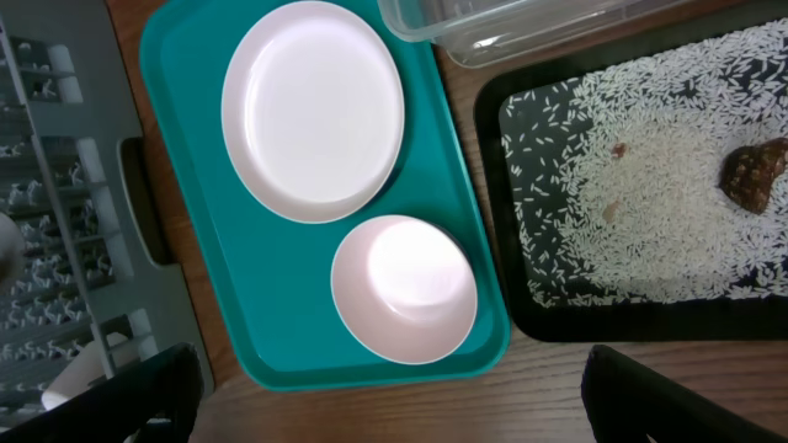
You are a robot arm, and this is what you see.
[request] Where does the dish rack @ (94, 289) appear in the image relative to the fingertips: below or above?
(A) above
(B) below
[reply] (A)
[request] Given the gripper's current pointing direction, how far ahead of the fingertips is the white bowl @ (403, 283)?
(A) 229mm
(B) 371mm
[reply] (A)
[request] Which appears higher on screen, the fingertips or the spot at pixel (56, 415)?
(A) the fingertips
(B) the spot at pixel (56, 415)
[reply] (A)
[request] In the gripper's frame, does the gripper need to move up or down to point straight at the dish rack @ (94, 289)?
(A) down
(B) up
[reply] (A)
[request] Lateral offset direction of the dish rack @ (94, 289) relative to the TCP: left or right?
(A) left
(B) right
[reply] (A)
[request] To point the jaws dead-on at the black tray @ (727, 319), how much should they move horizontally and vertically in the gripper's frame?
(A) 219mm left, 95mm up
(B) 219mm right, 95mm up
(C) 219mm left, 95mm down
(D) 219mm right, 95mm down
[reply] (D)
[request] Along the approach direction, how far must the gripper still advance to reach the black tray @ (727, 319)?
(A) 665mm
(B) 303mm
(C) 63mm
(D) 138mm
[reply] (D)
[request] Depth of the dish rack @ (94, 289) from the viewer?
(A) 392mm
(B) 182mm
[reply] (A)
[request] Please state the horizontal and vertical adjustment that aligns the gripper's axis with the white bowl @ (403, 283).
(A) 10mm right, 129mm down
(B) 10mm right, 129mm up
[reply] (A)
